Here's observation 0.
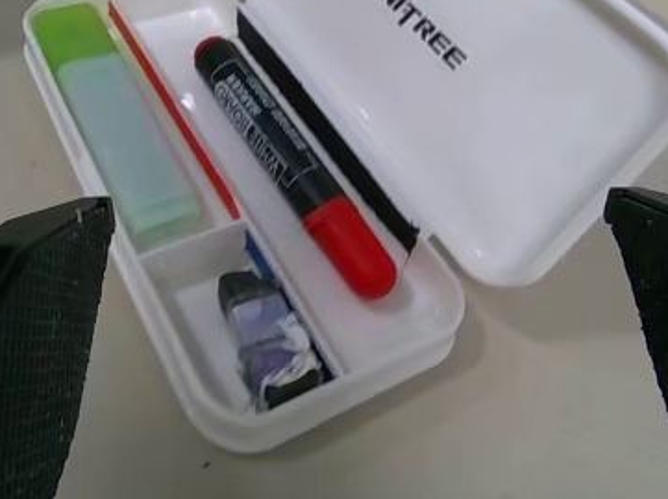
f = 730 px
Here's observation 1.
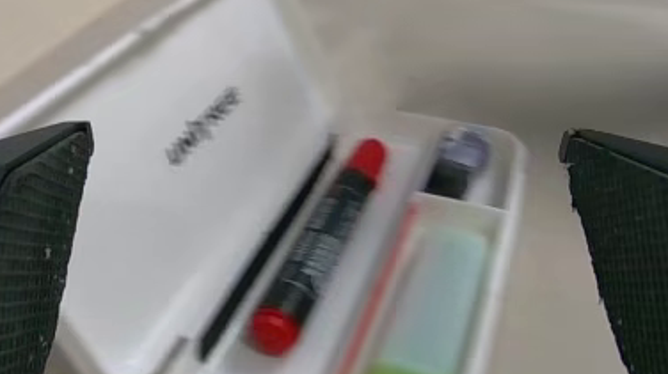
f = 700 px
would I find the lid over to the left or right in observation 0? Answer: right
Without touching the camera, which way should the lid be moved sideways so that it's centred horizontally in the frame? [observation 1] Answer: right
